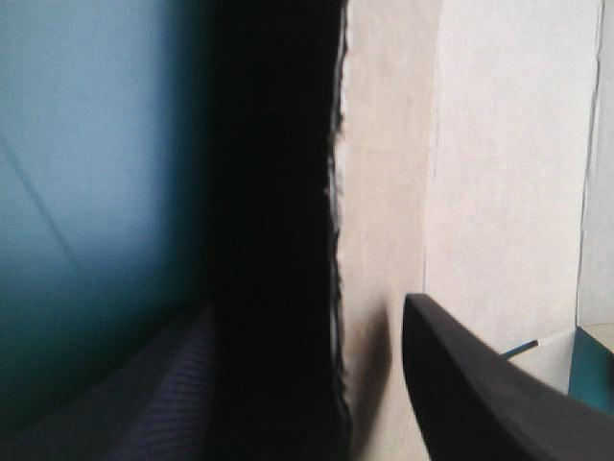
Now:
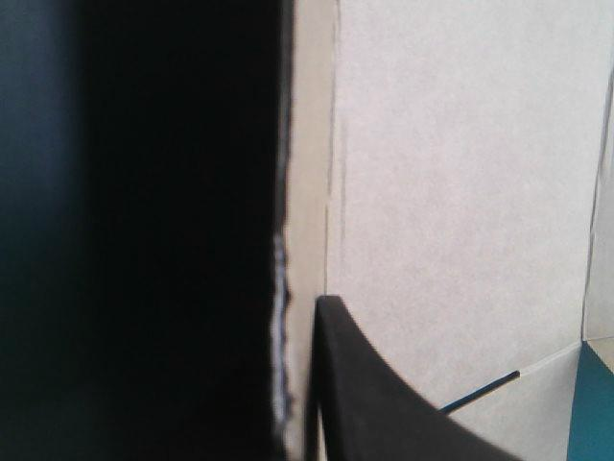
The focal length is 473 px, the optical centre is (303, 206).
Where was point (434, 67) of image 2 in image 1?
[493, 67]
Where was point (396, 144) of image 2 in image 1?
[468, 121]
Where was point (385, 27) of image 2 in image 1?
[469, 28]
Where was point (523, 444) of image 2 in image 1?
hidden
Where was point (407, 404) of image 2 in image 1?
on the gripper
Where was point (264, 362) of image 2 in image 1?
on the gripper
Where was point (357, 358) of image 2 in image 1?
on the gripper
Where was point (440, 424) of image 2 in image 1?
on the gripper
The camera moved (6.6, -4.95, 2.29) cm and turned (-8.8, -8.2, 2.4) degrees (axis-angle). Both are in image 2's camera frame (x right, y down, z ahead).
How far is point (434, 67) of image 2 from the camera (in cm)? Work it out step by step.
Same point in image 1: (493, 67)
Lens distortion: small
With the camera's turn undone = (493, 67) rotated by (8.8, 8.2, -2.4) degrees = (584, -41)
Disparity in x = 584 - 434 = 150 px
Pixels from centre = 584 - 303 = 281 px
Depth = (focal length × move right - pixels from centre × move ahead) / disparity = (473 × 6.6 - 281 × 2.29) / 150 = (3121.8 - 643.49) / 150 = 2478.31 / 150 = 16.5 cm
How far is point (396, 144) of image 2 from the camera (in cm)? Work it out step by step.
Same point in image 1: (468, 121)
Lens distortion: small
With the camera's turn undone = (468, 121) rotated by (8.8, 8.2, -2.4) degrees = (552, 26)
Disparity in x = 552 - 396 = 156 px
Pixels from centre = 552 - 303 = 249 px
Depth = (focal length × move right - pixels from centre × move ahead) / disparity = (473 × 6.6 - 249 × 2.29) / 156 = (3121.8 - 570.21) / 156 = 2551.59 / 156 = 16.4 cm
